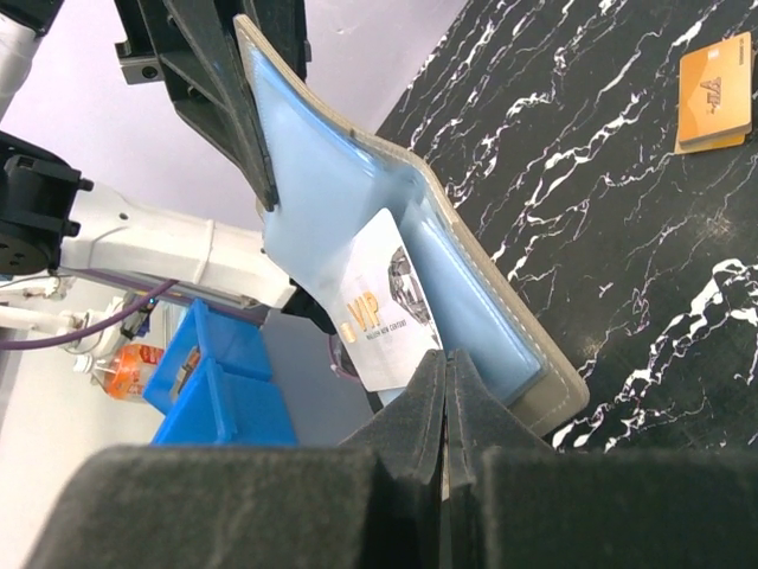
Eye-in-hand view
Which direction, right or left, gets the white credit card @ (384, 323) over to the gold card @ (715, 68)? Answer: right
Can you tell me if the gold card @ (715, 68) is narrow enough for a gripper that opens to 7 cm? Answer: yes
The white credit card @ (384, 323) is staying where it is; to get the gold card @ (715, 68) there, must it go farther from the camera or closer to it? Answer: closer
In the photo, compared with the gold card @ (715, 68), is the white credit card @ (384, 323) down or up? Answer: down
